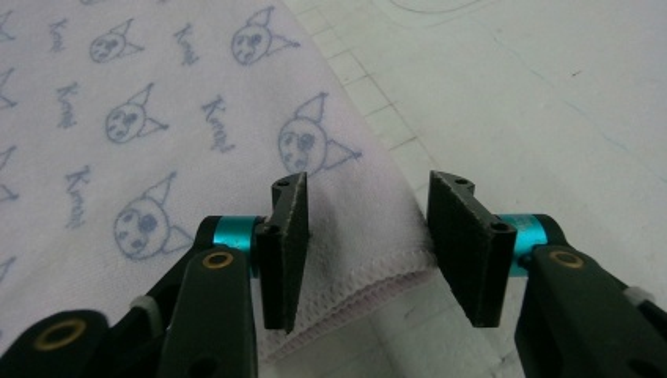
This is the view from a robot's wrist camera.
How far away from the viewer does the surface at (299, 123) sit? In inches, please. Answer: 4.9
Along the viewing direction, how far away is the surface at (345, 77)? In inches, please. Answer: 5.9
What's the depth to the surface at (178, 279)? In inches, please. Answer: 2.8
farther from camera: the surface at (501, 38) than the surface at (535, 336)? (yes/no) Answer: Yes.
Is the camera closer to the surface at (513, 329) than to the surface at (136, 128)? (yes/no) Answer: Yes.
